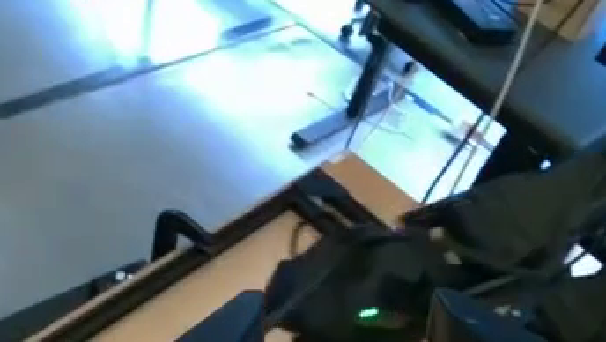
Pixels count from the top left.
The surface at (x=210, y=256) lies at roughly 0.67 m from the camera.
Of the surface at (x=203, y=25) and the surface at (x=236, y=138), the more distant from the viewpoint is the surface at (x=203, y=25).
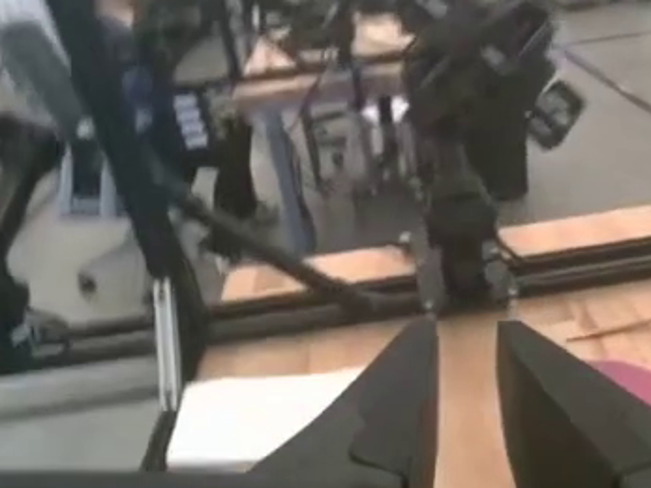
The surface at (x=259, y=427) lies at roughly 0.65 m from the camera.
Of the surface at (x=496, y=14) and the surface at (x=209, y=130), the more distant from the viewpoint is the surface at (x=209, y=130).
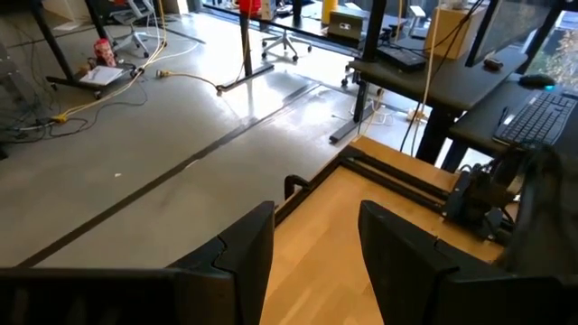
The surface at (x=87, y=138) lies at roughly 2.38 m from the camera.
Of the surface at (x=49, y=129) and the surface at (x=154, y=182), the more distant from the viewpoint is the surface at (x=49, y=129).
